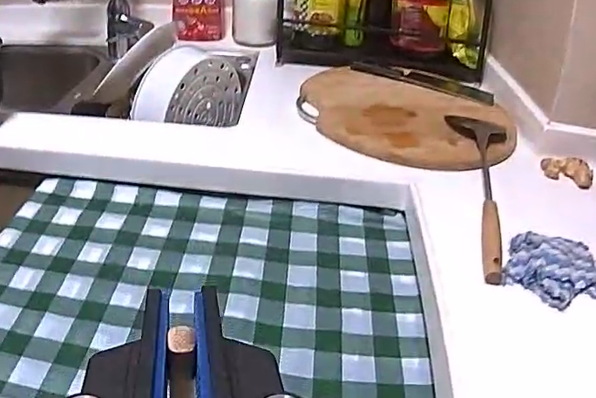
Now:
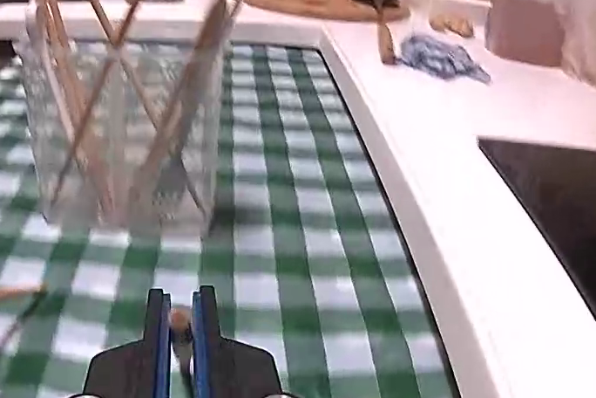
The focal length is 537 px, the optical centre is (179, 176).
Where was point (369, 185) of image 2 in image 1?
out of view
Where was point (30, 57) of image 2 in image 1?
out of view
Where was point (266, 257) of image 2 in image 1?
out of view
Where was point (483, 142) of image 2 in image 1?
out of view
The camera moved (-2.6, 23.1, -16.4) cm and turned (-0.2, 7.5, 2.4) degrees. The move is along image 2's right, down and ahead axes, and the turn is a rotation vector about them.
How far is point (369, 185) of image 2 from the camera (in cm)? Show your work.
Same point in image 1: out of view, so can't triangulate
Depth by eye ≈ 49.4 cm
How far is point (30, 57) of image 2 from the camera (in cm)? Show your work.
Same point in image 1: out of view, so can't triangulate
Depth by eye ≈ 36.4 cm
